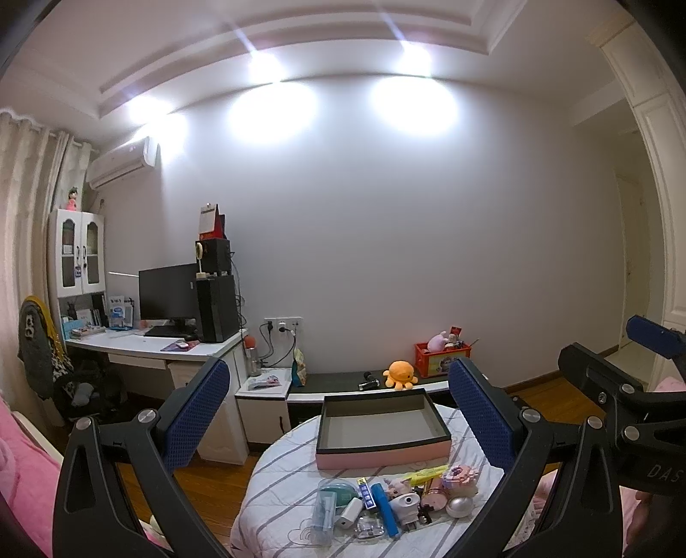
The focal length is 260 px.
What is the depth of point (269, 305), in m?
1.62
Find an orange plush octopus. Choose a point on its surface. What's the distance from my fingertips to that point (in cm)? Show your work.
Where the fingertips would meet: pixel (336, 351), depth: about 13.1 cm
Orange plush octopus: pixel (398, 374), depth: about 133.6 cm
Forward = object depth - fingertip depth = 133.6 - 13.1 = 120.5 cm
Right of the fingertips: about 33.6 cm
Down from the fingertips: about 46.3 cm
Total distance = sqrt(forward^2 + right^2 + down^2) = sqrt(120.5^2 + 33.6^2 + 46.3^2) = 133.4 cm
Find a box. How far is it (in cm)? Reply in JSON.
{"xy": [377, 429], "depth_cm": 55.6}
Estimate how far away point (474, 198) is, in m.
1.54
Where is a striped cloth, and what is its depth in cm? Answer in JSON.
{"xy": [282, 464], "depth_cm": 44.1}
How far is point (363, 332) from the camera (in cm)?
161.1
